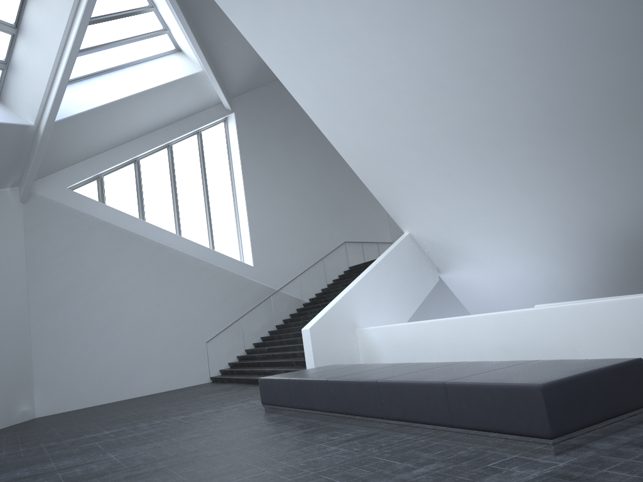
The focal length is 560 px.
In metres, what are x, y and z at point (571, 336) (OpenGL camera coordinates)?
(3.82, -1.45, -8.52)

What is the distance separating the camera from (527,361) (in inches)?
246

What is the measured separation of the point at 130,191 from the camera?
17.8 meters

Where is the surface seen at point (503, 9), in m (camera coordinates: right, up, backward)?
(2.64, 3.36, -8.08)

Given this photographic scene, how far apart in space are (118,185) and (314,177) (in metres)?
8.49

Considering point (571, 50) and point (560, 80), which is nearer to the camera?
point (571, 50)

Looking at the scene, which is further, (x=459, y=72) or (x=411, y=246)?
(x=411, y=246)

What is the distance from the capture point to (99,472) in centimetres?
634

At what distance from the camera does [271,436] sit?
7036mm

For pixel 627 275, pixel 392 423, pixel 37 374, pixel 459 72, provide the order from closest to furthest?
1. pixel 392 423
2. pixel 459 72
3. pixel 627 275
4. pixel 37 374

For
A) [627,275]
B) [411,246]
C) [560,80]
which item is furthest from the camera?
[411,246]

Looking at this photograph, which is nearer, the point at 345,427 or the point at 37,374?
the point at 345,427

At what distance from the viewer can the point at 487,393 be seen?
16.5 feet

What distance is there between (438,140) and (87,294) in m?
10.4

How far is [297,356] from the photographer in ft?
49.0

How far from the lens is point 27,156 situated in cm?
1409

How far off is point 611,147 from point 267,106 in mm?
15217

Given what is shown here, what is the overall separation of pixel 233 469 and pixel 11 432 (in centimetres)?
832

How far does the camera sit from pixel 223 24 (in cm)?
1676

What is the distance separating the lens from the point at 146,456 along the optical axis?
6.88 meters

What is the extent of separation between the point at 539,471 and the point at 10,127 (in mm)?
12793

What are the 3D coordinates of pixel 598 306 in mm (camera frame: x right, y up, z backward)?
(4034, -955, -8103)

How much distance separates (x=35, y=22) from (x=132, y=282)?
24.5ft
